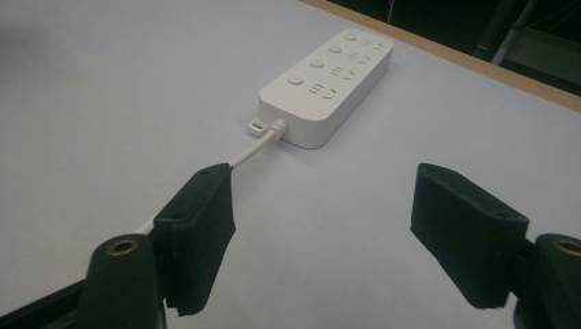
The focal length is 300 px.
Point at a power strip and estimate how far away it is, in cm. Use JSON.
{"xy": [311, 98], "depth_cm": 25.9}
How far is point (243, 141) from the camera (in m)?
0.260
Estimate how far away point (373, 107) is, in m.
0.314
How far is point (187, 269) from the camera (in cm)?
6.6
